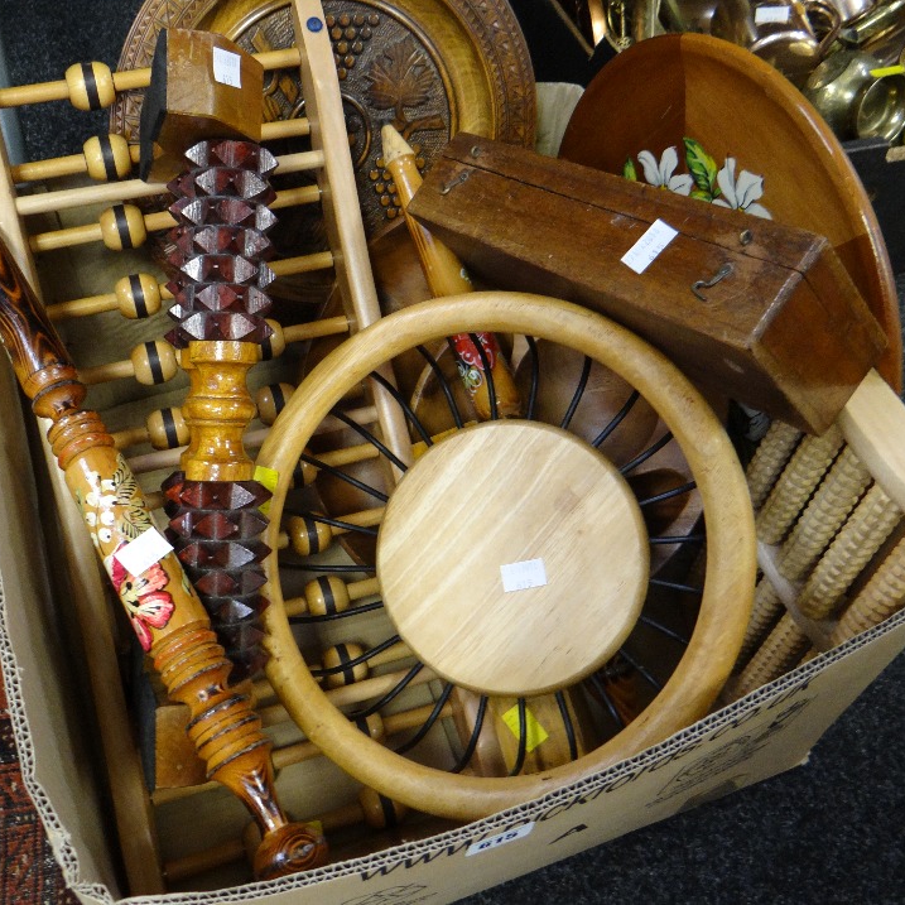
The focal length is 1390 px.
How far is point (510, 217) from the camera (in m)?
0.757
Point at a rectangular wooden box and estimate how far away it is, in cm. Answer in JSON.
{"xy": [686, 294], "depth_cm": 69.9}
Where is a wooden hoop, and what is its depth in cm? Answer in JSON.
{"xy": [708, 479], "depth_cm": 74.9}
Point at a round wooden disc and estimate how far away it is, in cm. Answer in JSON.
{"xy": [513, 559], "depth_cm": 76.6}
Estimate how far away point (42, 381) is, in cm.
71.4
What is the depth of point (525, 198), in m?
0.754
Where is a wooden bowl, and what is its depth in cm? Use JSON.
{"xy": [749, 135], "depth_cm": 77.2}
